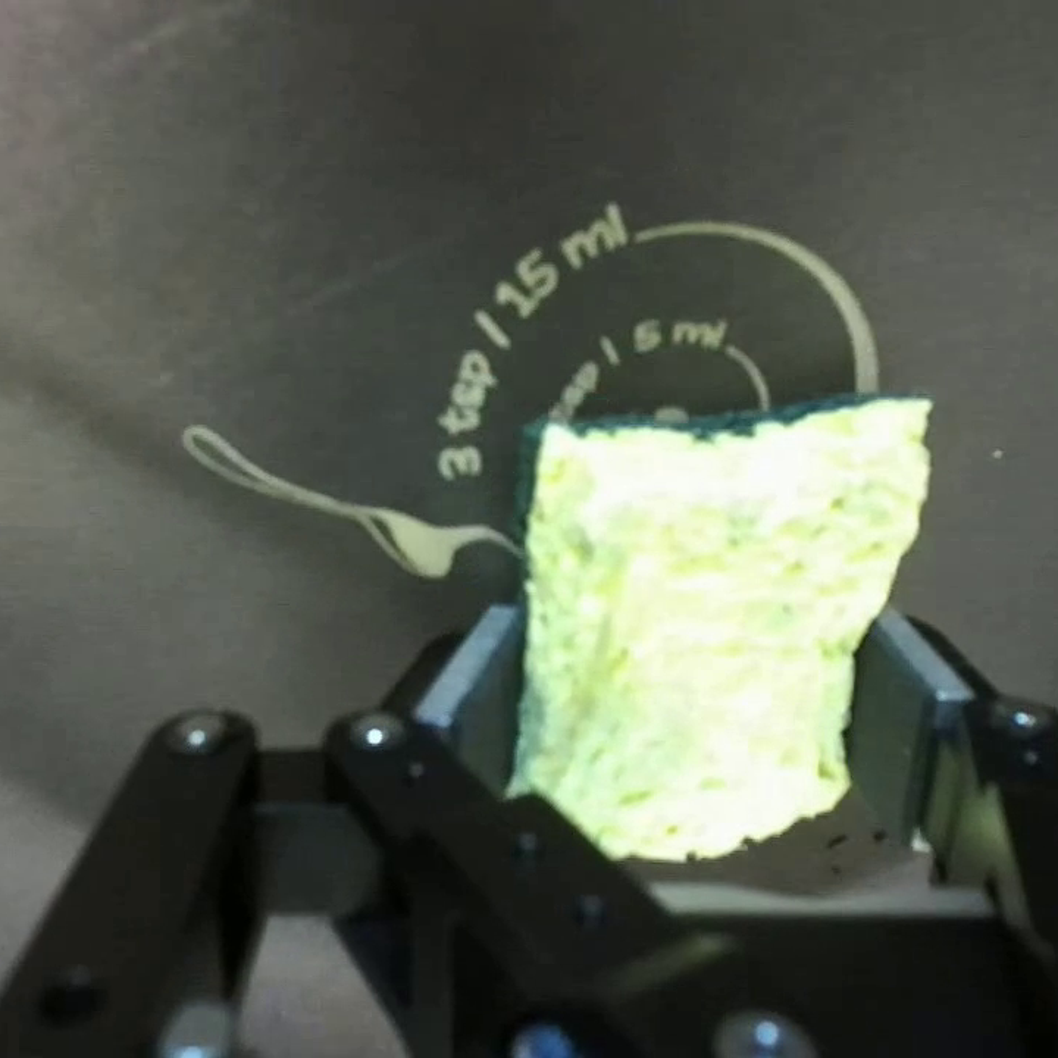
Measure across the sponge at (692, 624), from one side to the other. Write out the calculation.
Physical size: about 4.7 cm
Edges: (527, 618), (865, 632)
Size in the image = sqrt((865 - 527)^2 + (632 - 618)^2) = 338 px
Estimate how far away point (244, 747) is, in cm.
11.7
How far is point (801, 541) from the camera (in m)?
0.138
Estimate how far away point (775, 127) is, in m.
0.126
